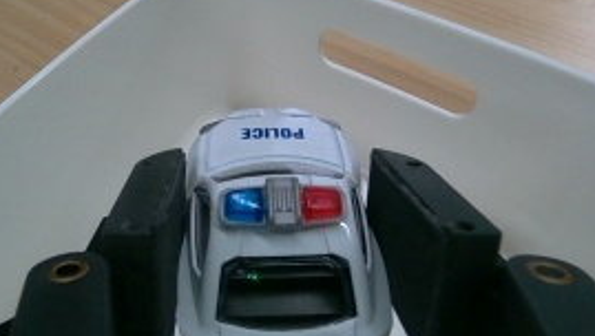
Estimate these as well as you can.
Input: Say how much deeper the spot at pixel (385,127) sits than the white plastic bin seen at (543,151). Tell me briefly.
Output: About 1.5 inches further away.
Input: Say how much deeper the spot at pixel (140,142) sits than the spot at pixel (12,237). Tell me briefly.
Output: About 1.8 inches further away.
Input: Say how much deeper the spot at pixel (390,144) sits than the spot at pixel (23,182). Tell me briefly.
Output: About 2.4 inches further away.
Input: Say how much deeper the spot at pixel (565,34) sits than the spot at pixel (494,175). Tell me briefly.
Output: About 3.9 inches further away.
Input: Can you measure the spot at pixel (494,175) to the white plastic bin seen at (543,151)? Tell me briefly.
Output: Around 1.0 inches.
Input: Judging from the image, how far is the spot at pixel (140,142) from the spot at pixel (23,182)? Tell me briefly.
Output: That's roughly 2.5 inches.
